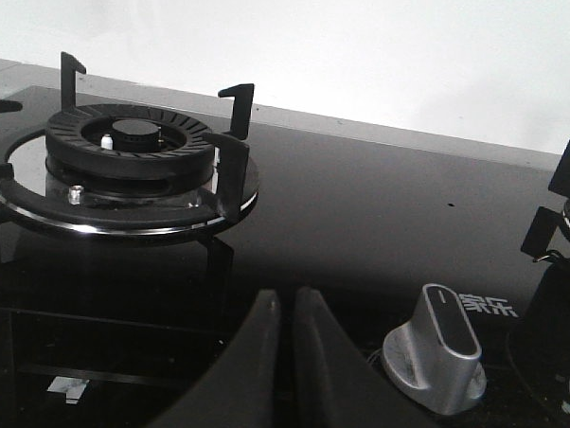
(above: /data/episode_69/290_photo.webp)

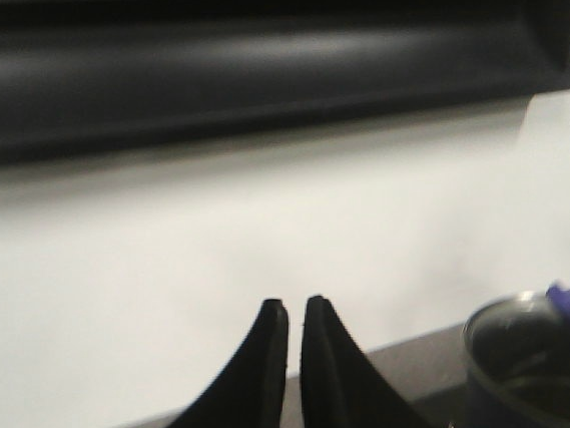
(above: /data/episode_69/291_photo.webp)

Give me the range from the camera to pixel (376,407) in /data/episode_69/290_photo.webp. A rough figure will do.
7 centimeters
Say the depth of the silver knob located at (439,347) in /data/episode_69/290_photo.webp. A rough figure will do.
18 centimeters
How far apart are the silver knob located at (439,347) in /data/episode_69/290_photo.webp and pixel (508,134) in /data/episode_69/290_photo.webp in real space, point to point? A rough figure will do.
51 centimeters
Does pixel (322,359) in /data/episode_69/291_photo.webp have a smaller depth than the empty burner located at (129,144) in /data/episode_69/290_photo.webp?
yes
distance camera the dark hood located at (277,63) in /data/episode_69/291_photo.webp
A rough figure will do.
43 centimeters
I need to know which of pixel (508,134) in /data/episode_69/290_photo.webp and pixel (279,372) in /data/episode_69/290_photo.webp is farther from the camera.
pixel (508,134) in /data/episode_69/290_photo.webp
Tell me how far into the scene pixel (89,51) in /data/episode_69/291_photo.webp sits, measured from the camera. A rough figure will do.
38 centimeters
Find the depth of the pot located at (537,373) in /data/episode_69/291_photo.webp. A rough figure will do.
37 centimeters
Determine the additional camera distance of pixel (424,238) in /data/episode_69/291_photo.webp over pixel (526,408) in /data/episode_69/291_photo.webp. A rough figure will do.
28 centimeters
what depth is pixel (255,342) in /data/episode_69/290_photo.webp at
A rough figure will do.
9 centimeters
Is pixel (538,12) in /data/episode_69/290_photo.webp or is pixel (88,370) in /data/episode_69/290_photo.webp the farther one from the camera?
pixel (538,12) in /data/episode_69/290_photo.webp
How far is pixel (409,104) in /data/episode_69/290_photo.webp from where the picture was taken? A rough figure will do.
58 centimeters
